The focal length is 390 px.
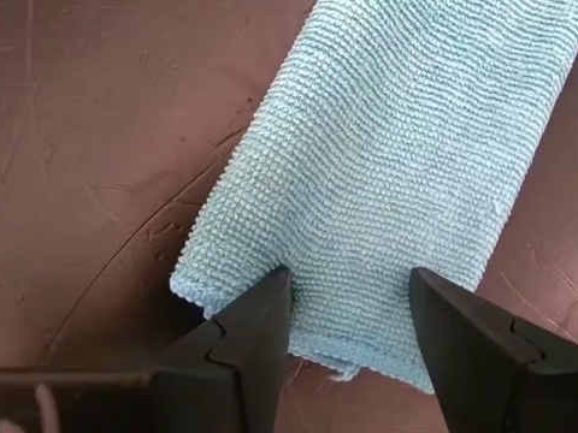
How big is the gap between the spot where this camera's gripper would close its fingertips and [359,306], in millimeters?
7

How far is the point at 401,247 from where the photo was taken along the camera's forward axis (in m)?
0.11

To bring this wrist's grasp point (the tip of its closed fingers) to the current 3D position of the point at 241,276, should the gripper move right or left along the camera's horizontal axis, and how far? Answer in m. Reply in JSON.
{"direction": "left", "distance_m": 0.030}

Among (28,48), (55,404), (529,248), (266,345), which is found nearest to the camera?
(55,404)

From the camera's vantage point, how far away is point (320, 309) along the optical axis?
10.9 centimetres

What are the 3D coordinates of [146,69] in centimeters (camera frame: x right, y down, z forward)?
(-3.7, -3.9, 10.5)

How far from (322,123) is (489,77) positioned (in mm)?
56

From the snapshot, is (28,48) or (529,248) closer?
(28,48)

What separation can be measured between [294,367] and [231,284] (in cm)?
3.6

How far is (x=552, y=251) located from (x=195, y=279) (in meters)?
0.12

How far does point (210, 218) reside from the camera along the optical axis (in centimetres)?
10.1

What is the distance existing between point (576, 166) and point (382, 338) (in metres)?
0.09

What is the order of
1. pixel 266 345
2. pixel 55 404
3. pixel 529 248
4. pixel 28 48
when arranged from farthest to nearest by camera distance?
pixel 529 248 → pixel 28 48 → pixel 266 345 → pixel 55 404

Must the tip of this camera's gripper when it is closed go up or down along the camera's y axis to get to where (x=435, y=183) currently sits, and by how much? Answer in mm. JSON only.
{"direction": "up", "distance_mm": 30}

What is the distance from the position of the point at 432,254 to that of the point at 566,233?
0.193 ft

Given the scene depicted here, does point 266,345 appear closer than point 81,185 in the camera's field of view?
Yes

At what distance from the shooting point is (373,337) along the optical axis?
0.364 ft

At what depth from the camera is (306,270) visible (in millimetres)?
109

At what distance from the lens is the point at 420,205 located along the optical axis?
0.11m

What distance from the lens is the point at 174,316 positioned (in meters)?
0.11

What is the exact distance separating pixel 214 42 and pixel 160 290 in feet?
0.23

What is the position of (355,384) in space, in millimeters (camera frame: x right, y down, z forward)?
(21, 53, 121)

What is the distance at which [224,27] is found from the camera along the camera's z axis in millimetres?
108

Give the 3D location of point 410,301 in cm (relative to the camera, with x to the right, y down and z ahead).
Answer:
(3.4, 2.4, 10.7)

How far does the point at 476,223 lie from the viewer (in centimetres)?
11.4

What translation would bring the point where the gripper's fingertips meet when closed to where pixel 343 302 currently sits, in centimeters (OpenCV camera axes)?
(-0.2, 0.4, 0.2)

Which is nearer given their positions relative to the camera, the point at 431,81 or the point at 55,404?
the point at 55,404
